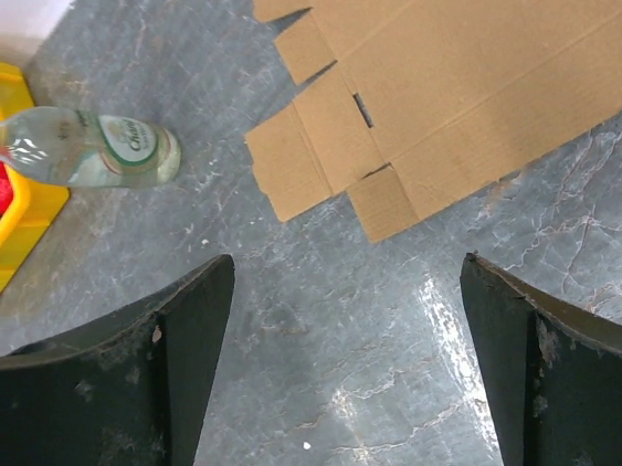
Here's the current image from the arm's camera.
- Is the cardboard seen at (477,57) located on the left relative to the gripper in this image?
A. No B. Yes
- A
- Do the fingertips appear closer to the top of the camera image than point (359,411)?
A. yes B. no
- A
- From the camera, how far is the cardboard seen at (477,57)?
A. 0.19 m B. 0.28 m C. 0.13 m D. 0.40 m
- B
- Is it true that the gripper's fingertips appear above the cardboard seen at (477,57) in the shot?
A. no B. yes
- A
